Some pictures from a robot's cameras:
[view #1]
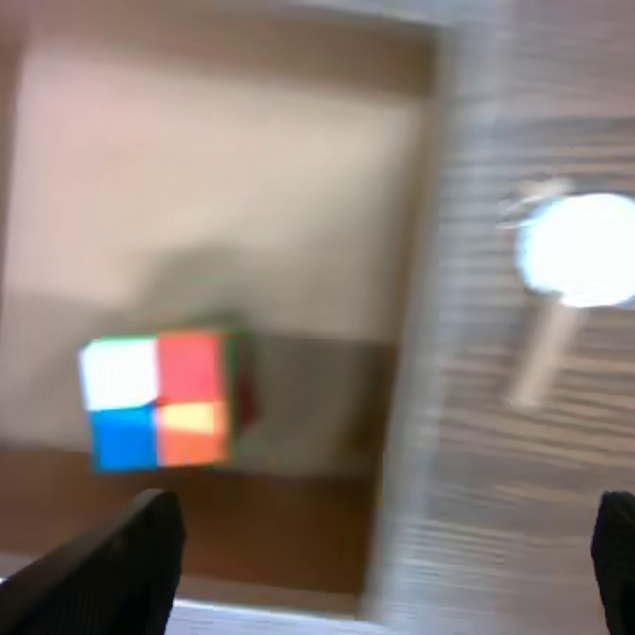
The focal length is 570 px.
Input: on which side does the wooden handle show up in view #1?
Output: Right
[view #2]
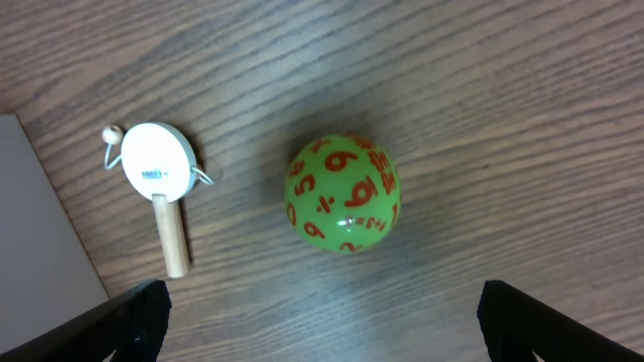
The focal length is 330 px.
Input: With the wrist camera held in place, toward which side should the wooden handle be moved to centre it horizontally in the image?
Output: Right
